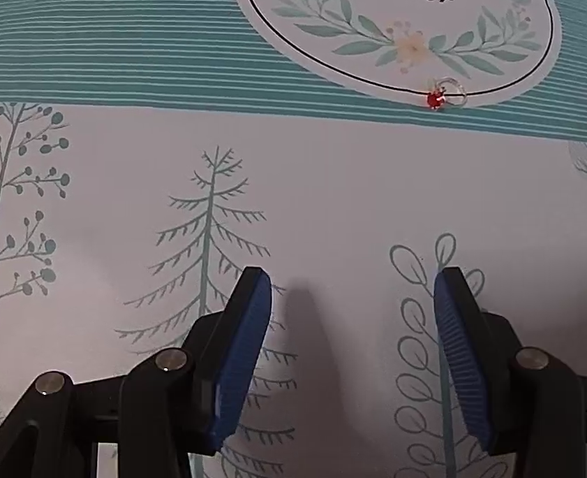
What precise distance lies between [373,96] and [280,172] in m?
0.056

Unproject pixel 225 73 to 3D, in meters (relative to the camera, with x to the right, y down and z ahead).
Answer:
(-0.032, -0.073, 0.182)

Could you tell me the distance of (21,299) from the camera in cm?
14.7

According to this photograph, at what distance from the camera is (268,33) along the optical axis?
191mm

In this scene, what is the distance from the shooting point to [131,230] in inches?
6.21

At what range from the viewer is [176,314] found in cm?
14.9

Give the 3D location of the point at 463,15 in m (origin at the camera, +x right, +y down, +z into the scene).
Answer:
(0.093, -0.122, 0.200)

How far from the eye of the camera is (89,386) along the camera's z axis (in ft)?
0.274

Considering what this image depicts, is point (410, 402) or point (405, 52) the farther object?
point (405, 52)

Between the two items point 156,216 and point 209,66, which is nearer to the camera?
point 156,216

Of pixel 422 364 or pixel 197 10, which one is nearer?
pixel 422 364

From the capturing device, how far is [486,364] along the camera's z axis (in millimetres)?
80

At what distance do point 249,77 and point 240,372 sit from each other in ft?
0.442

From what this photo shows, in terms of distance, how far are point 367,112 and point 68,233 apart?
136 mm

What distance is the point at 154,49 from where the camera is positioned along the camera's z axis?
186 millimetres

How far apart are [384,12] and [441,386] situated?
0.596 ft

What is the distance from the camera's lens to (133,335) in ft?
0.479

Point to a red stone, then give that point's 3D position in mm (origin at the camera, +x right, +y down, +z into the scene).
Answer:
[436,99], at (63, -61, 175)
